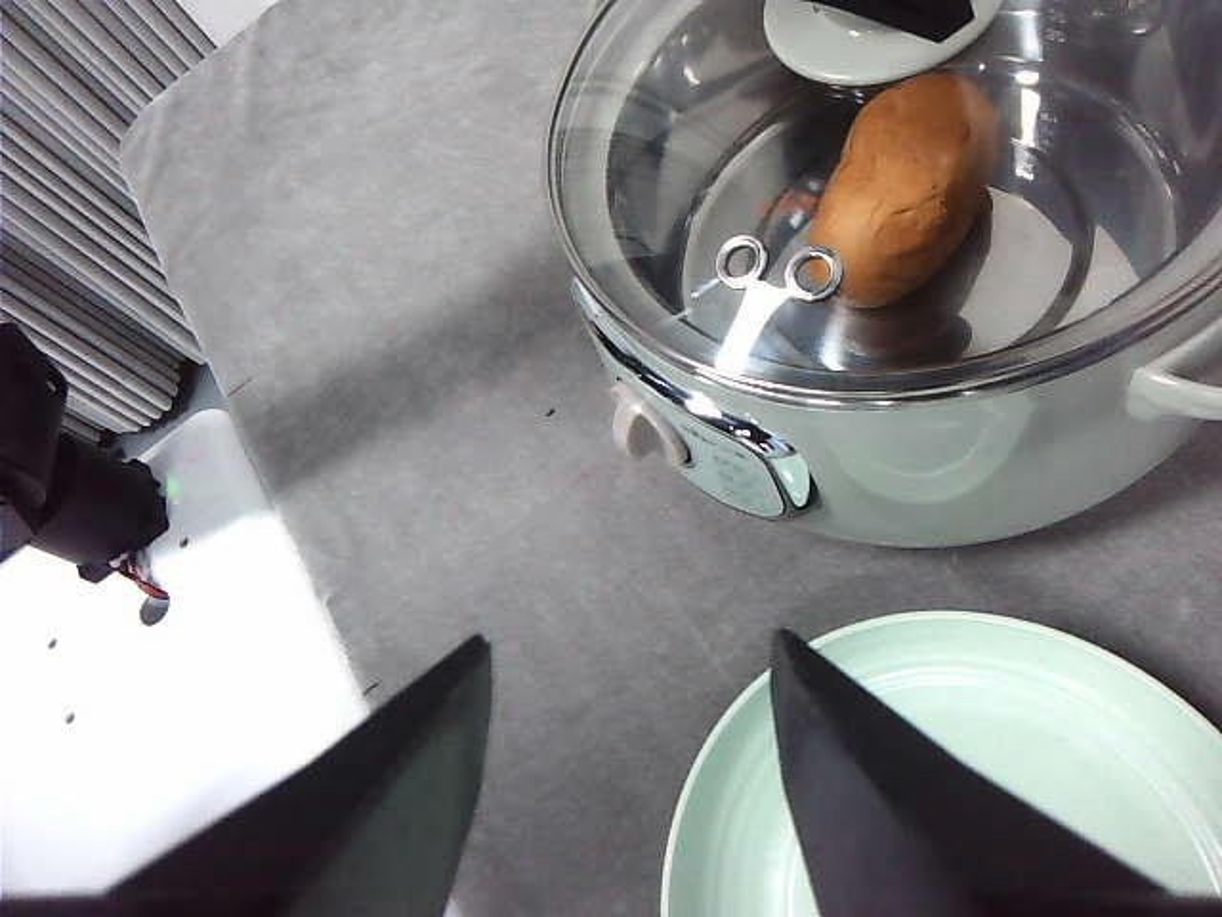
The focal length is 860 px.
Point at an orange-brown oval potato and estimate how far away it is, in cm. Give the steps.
Position in the image: (905, 191)
Edge pixels: (858, 303), (955, 75)
Size in pixels = √((955 - 858)² + (303 - 75)²) = 248 px
True size ≈ 8.8 cm
Distance from the camera = focal length × true size / size in pixels = 860 × 8.8 / 248 = 30.5 cm
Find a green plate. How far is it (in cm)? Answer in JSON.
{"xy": [1072, 726], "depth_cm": 30.2}
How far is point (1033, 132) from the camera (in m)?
0.358
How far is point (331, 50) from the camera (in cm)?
63.9
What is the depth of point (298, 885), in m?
0.068
